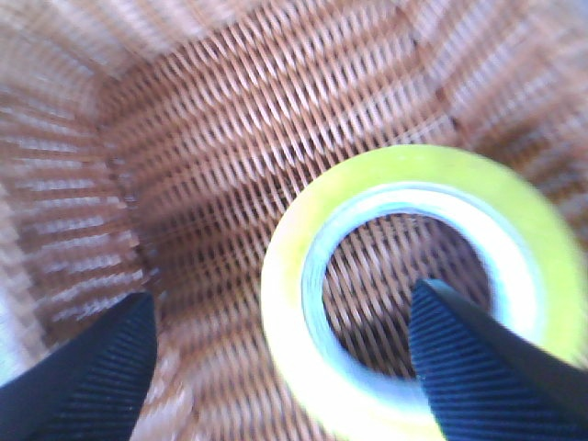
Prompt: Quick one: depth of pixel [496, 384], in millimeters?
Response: around 78 millimeters

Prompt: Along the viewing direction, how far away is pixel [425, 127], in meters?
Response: around 0.224 meters

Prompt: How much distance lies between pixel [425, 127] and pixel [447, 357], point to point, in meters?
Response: around 0.149 meters

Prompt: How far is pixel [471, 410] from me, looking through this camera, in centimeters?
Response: around 8.6 centimeters

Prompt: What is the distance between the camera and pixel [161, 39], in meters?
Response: around 0.251 meters

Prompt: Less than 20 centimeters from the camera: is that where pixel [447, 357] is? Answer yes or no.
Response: yes

